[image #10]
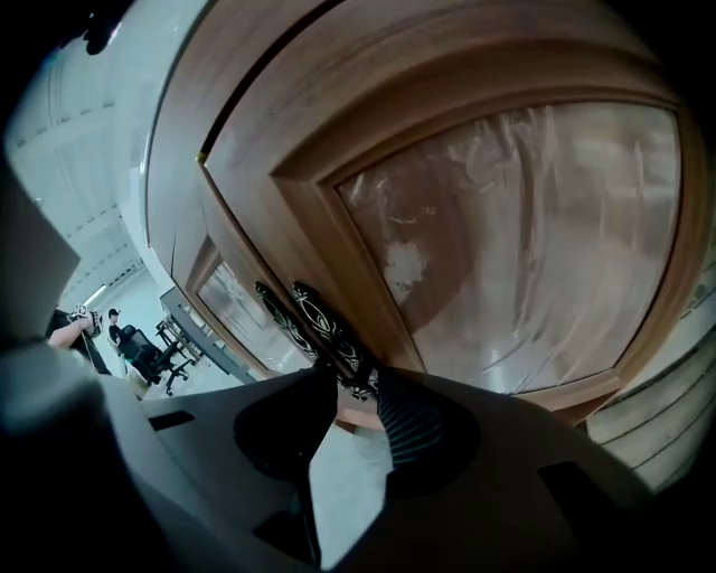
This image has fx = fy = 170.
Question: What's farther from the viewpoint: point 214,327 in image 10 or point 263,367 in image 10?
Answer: point 263,367 in image 10

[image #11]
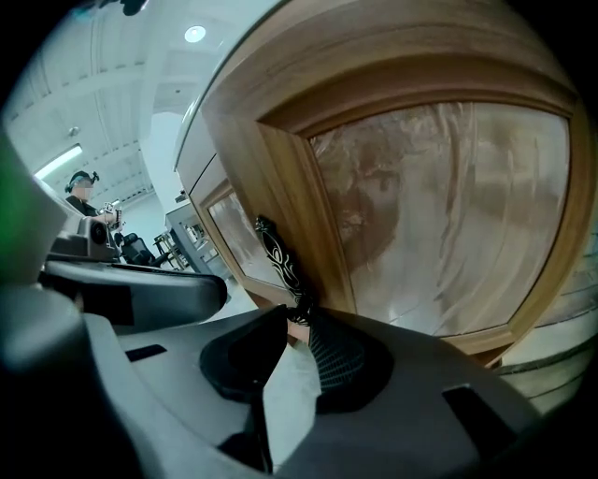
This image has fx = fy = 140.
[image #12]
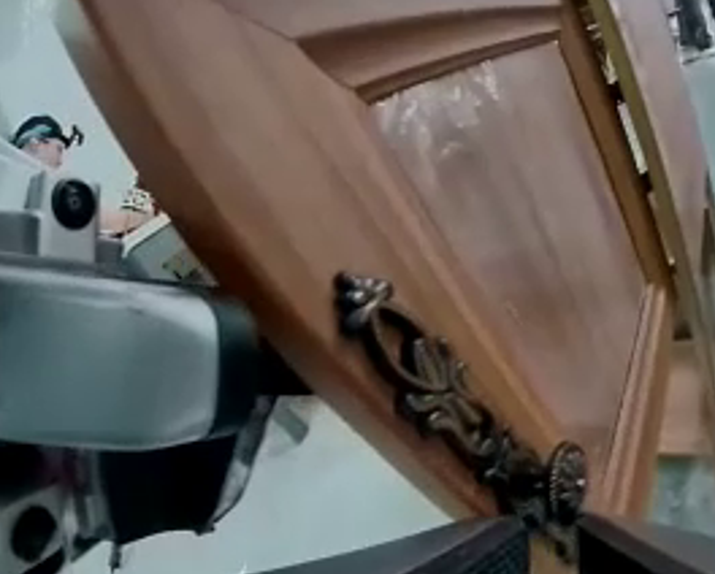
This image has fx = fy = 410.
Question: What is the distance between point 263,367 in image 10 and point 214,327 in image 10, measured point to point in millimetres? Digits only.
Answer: 111

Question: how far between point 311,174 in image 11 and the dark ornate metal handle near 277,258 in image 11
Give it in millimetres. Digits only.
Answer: 75

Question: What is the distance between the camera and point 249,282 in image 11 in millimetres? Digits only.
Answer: 324

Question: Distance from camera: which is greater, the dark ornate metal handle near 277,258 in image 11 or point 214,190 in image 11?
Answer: point 214,190 in image 11

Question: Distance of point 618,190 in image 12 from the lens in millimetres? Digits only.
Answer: 251

